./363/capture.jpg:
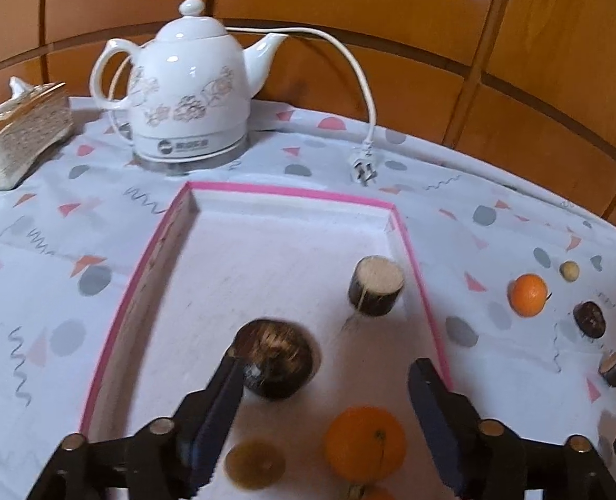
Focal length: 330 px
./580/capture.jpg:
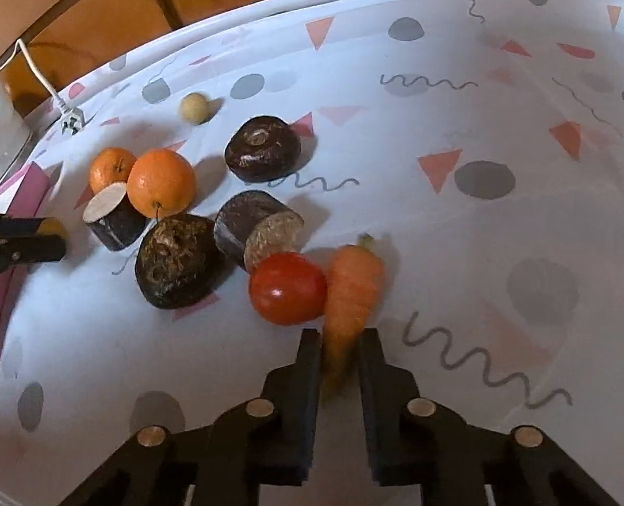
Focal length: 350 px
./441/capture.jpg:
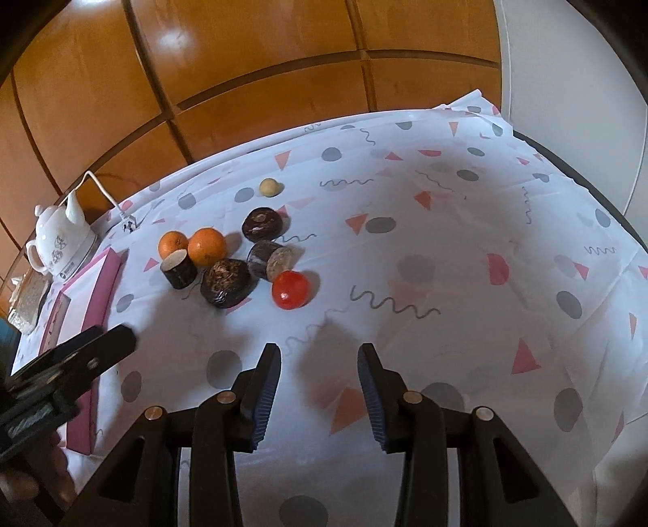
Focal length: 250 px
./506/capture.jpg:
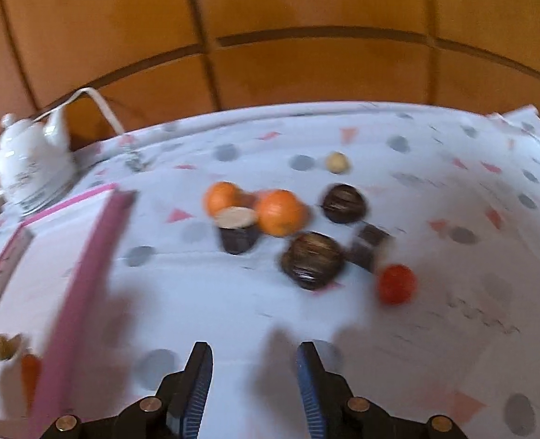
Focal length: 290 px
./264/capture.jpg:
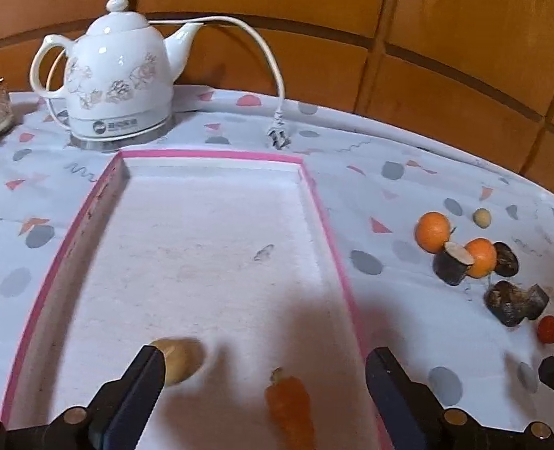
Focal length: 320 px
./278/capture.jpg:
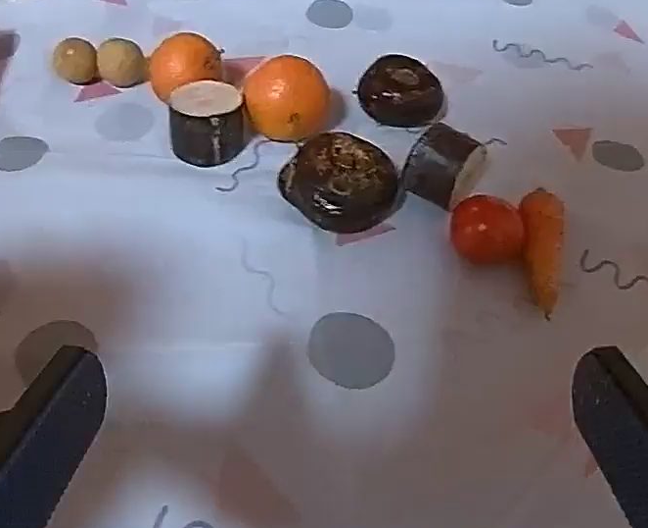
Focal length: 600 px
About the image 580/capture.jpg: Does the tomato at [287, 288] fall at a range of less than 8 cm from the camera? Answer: no
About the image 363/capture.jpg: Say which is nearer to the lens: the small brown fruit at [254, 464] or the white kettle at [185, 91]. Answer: The small brown fruit is in front.
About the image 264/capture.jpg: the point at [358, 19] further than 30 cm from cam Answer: yes
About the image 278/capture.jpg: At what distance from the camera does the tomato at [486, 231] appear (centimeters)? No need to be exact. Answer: 23 cm, roughly.
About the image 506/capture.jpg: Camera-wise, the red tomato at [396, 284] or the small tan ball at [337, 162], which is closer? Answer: The red tomato is nearer.
